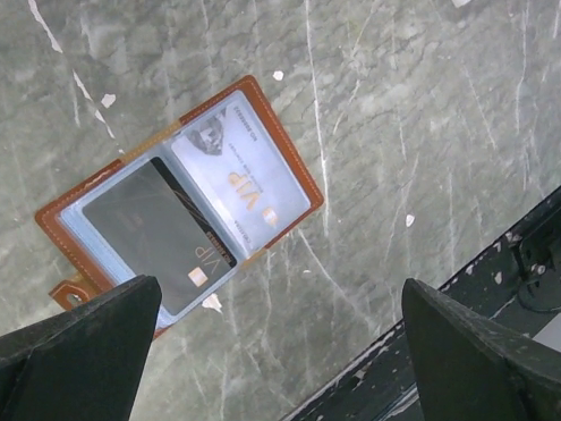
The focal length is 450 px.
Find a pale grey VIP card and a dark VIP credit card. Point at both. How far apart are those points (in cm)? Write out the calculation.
Pale grey VIP card: pixel (226, 150), depth ≈ 28.4 cm
Dark VIP credit card: pixel (145, 217), depth ≈ 26.4 cm
Difference in the image plane ≈ 6.2 cm
Depth difference = 28.4 − 26.4 = 2.0 cm
Distance = √(difference in the image plane² + depth difference²) = √(6.2² + 2.0²) = 6.5 cm
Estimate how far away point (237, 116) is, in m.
0.284
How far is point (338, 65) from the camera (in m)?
0.325
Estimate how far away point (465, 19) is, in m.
0.375
